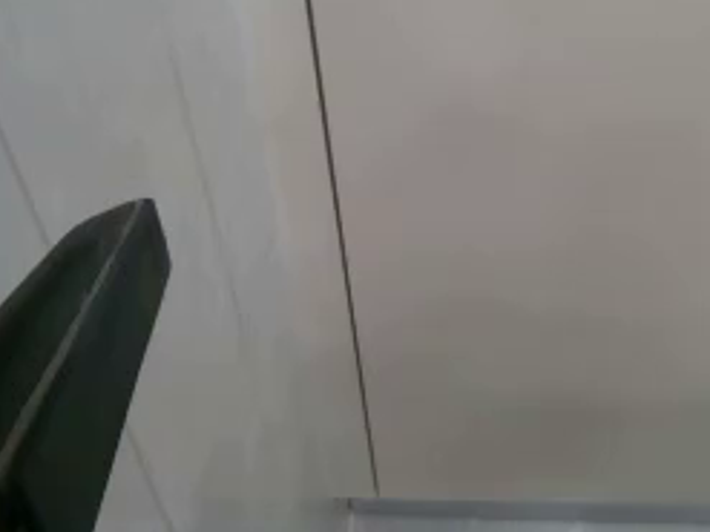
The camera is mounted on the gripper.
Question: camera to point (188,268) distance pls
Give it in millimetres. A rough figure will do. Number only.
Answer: 362

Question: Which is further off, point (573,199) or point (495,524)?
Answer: point (495,524)

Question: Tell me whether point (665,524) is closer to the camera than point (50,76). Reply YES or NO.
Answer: NO.

